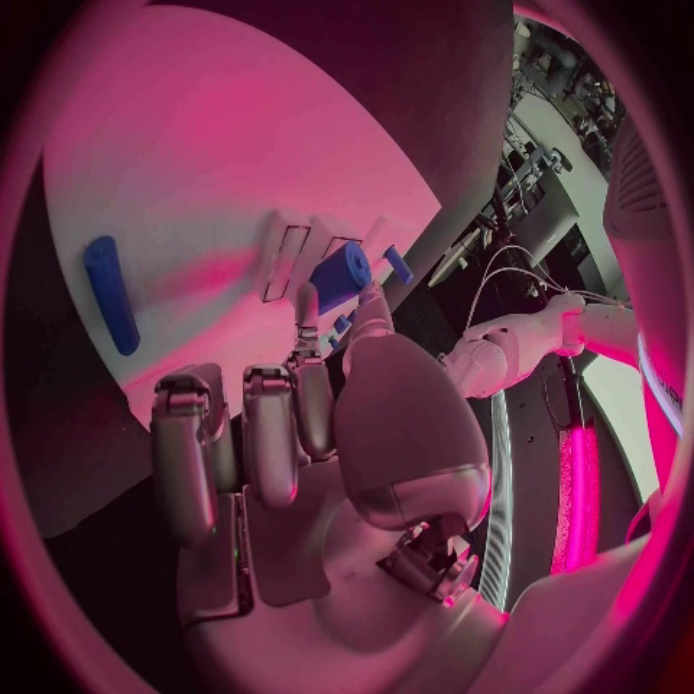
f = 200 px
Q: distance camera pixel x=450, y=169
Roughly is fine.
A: It's roughly 19 centimeters from the lens.
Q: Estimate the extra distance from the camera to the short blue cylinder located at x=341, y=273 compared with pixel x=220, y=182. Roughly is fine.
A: Looks like 6 centimeters.
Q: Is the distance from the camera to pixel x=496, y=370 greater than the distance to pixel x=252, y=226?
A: yes
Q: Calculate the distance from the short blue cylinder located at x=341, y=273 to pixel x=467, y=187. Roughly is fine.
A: Looks like 34 centimeters.
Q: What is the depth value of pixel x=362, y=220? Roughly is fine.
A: Pixel x=362, y=220 sits about 16 centimeters away.
